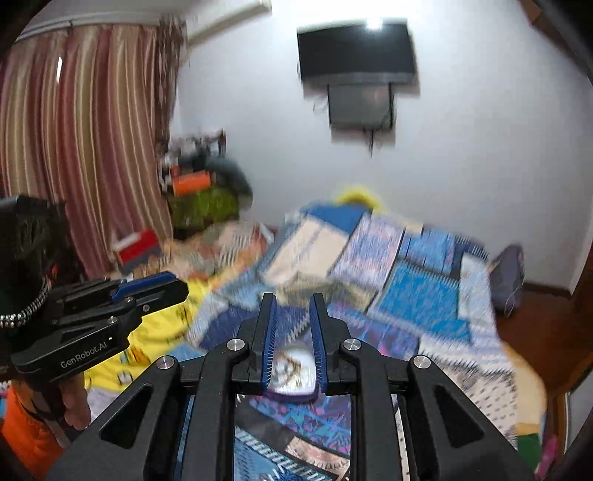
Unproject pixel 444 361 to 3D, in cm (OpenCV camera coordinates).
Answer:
(26.6, 20.0, 28.7)

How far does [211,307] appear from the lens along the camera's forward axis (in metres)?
0.510

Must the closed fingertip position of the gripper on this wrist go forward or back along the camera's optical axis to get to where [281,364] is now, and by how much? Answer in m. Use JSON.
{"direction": "forward", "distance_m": 0.189}

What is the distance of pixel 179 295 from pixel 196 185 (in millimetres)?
1555

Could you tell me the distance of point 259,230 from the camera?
1168 mm

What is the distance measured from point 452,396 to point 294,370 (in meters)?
0.300

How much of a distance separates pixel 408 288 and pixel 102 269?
1.900 m

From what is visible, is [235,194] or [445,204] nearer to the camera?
[445,204]

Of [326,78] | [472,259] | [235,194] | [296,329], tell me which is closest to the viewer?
[296,329]

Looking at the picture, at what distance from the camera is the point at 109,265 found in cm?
137.0

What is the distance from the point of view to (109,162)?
4.331ft

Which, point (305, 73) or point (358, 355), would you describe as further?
point (305, 73)

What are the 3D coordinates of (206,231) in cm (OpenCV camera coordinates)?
(-48.9, -7.7, 129.5)

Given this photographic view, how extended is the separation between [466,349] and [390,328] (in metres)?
0.175

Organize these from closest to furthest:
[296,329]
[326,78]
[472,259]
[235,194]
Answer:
[296,329] < [472,259] < [326,78] < [235,194]

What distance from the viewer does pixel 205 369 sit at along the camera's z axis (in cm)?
6.3

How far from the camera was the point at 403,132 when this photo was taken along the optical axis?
3.763 feet

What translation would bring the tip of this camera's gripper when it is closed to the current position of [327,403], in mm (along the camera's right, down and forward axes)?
(55, 196, 143)

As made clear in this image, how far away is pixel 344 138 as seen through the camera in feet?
4.423

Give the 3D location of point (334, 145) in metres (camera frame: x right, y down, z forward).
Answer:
(0.302, -0.659, 1.400)

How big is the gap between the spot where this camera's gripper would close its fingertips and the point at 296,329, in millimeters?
293

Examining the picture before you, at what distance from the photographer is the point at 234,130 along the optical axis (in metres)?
1.688

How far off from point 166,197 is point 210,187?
42.9 cm

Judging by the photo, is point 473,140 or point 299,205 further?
point 299,205

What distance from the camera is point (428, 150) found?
44.02 inches

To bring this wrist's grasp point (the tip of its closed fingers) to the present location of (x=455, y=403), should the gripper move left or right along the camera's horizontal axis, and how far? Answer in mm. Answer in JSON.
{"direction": "right", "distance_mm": 51}

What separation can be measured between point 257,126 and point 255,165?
0.325 m
